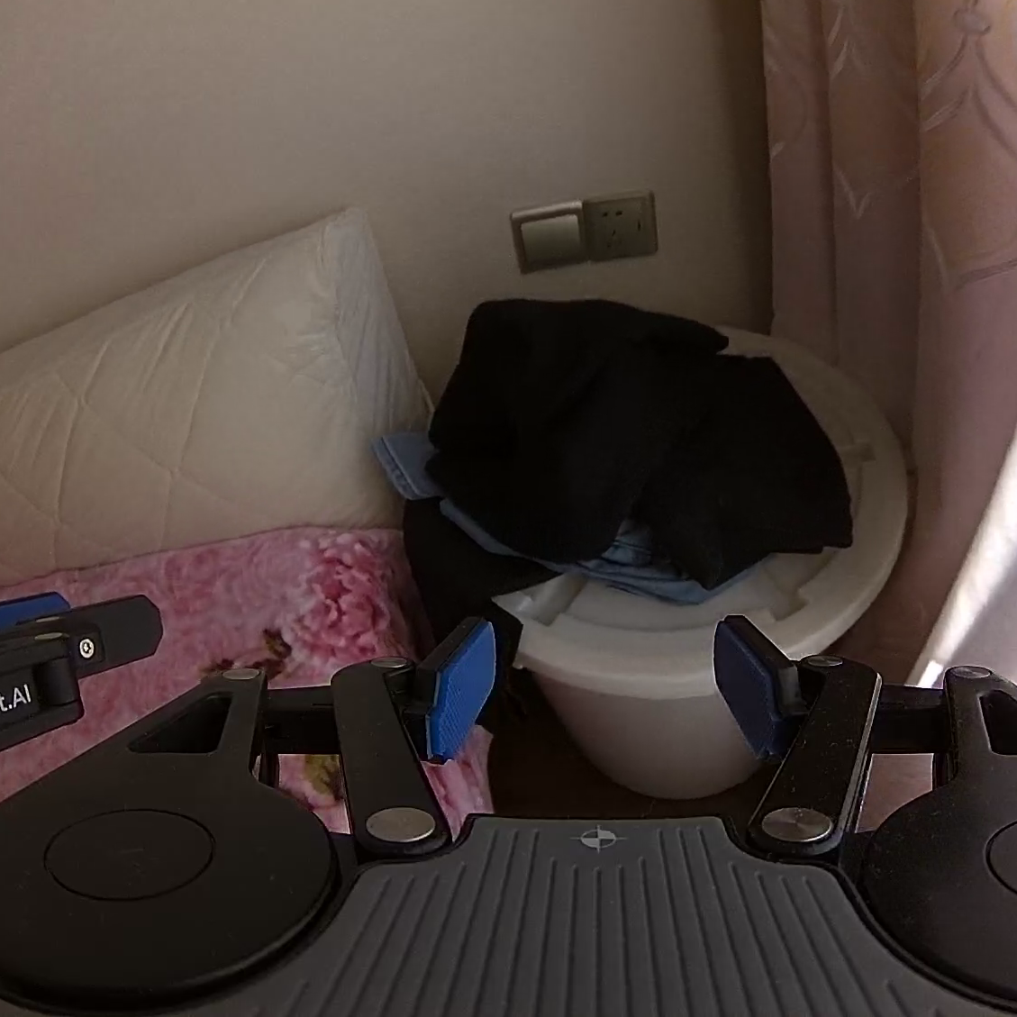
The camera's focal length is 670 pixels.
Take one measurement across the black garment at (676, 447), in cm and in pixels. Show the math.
Real span ≈ 41.0 cm
Edges: (437, 408), (843, 475)
Span in pixels = √((843 − 437)² + (475 − 408)²) = 411 px
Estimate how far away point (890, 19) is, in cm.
40.1
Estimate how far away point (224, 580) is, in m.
0.683
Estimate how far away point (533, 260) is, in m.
0.834
